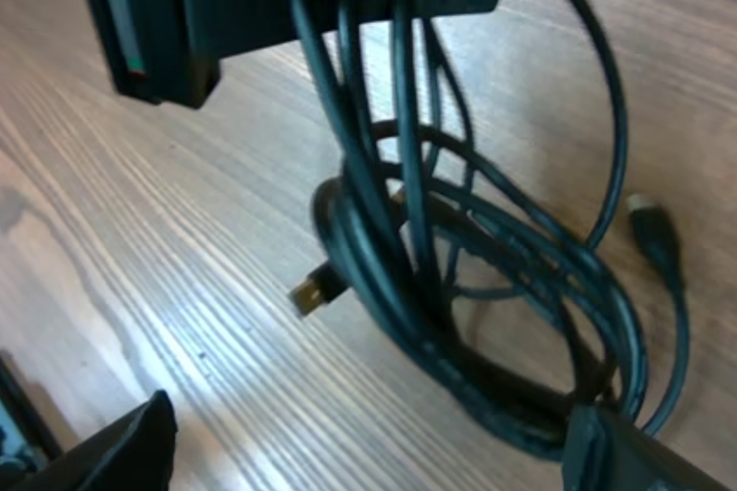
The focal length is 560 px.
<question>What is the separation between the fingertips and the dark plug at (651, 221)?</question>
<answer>23.6 centimetres</answer>
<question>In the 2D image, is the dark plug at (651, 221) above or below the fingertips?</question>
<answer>above</answer>
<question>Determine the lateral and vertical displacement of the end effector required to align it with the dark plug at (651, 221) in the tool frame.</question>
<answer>right by 13.7 centimetres, down by 4.4 centimetres</answer>
